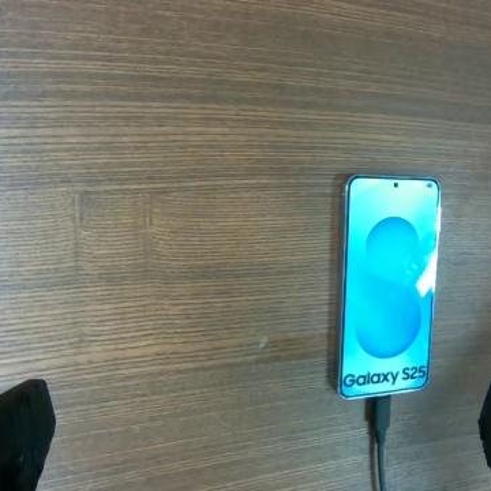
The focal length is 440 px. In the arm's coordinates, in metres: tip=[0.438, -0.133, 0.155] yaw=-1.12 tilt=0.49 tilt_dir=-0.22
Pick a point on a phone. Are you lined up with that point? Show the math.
Phone: at (389, 203)
Where the gripper would land: (175, 282)
Error right in the picture ~ 0.135 m
Error up in the picture ~ 0.047 m
Picture right, in the arm's axes = (cos(yaw), sin(yaw)) = (cos(-1.12), sin(-1.12)) = (0.436, -0.900)
Picture up, in the arm's axes = (-sin(yaw), cos(yaw)) = (0.900, 0.436)
Move = error right * picture right + error up * picture up = 0.135 * (0.436, -0.900) + 0.047 * (0.900, 0.436) = (0.101, -0.101) m
Target = tip + move = (0.438, -0.133) + (0.101, -0.101) = (0.539, -0.234) m
Length of the move = sqrt(0.101**2 + (-0.101)**2) = 0.143 m
Lined up (within 0.02 m)? 0.143 >= 0.02, so no
